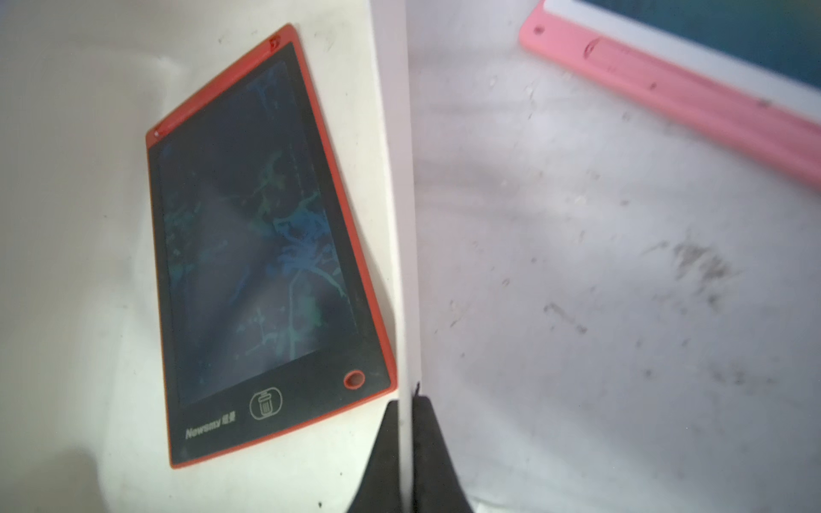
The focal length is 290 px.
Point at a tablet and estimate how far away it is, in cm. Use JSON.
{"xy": [278, 353], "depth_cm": 15.1}
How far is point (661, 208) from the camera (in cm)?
11.3
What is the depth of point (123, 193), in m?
0.21
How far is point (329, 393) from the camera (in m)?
0.14
